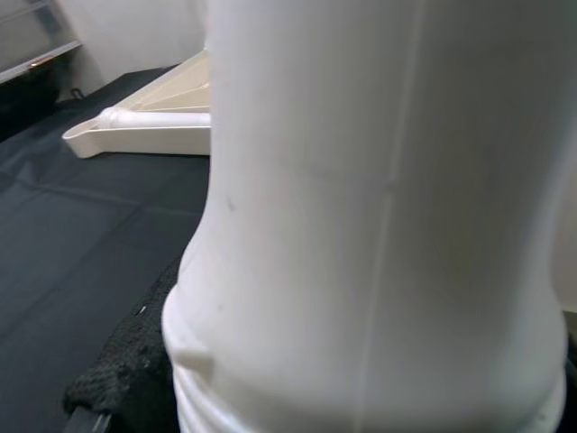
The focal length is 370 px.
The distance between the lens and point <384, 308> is 3 in.
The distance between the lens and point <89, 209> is 15 in.
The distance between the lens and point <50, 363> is 9 in.
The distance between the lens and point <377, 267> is 3 in.
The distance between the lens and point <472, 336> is 3 in.
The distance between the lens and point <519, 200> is 4 in.
